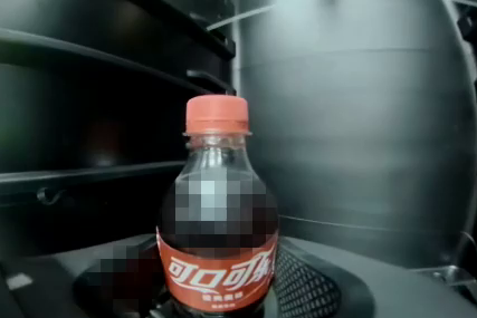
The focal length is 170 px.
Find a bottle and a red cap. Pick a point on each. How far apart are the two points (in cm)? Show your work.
Bottle: at (217, 232), depth ≈ 6.2 cm
Red cap: at (209, 114), depth ≈ 7.3 cm
Difference across the image ≈ 4.8 cm
Depth difference = 7.3 − 6.2 = 1.1 cm
Total distance = √(difference across the image² + depth difference²) = √(4.8² + 1.1²) = 4.9 cm
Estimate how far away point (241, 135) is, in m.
0.078
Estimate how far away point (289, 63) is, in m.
0.167
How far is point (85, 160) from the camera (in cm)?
8.5
